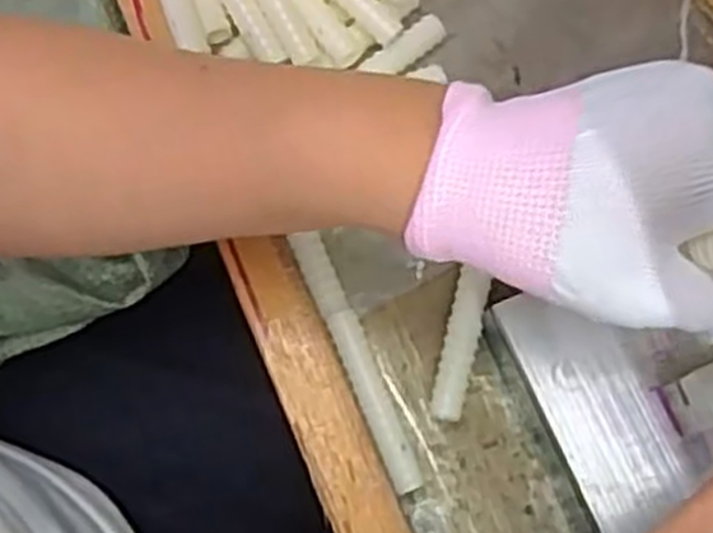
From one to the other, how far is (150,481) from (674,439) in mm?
258

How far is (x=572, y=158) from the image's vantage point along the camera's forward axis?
0.917 ft

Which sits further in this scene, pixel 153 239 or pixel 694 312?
pixel 153 239

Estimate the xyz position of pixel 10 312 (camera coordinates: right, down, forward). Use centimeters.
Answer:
(-15.2, 2.0, 45.2)

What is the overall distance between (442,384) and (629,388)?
7.8 cm

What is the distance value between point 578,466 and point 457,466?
64 millimetres

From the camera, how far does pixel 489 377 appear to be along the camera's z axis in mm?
437

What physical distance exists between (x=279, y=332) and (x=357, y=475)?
66 mm

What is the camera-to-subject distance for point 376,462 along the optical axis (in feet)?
1.36

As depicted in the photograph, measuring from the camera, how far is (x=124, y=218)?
0.35 m

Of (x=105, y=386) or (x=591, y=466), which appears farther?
(x=105, y=386)

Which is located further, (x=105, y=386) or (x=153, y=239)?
(x=105, y=386)

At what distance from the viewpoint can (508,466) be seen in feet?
1.41

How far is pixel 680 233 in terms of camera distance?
11.16 inches

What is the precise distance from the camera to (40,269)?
0.45m

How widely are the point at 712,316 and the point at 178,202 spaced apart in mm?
176

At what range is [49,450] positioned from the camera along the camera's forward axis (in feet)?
1.61

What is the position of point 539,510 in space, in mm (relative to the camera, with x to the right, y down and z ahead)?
(76, 102, 424)

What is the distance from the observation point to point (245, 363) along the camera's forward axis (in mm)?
510

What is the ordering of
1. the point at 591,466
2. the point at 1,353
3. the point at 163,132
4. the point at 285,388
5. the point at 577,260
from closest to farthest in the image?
the point at 577,260 → the point at 163,132 → the point at 591,466 → the point at 285,388 → the point at 1,353

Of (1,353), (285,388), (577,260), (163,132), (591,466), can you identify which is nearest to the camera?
(577,260)

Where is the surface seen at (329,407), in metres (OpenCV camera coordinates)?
(-0.011, 0.058, 0.416)

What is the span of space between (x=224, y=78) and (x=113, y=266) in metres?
0.15
